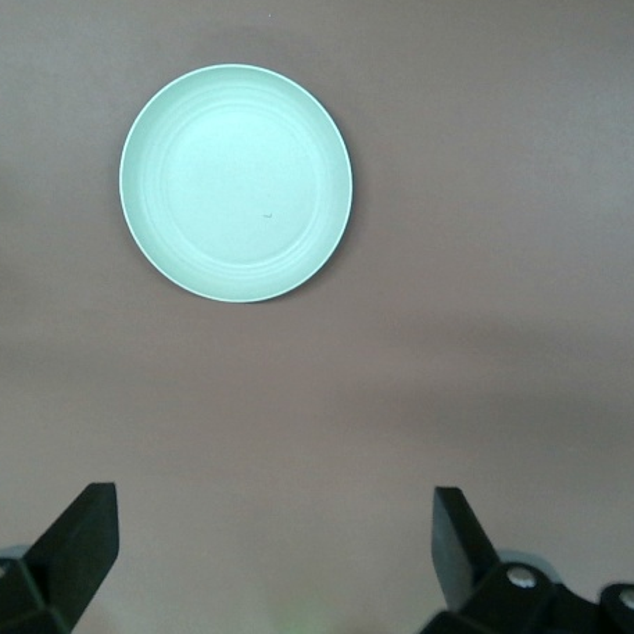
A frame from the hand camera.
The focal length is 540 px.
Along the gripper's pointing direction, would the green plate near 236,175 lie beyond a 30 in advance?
No
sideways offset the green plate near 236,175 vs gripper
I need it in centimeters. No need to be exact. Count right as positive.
-7
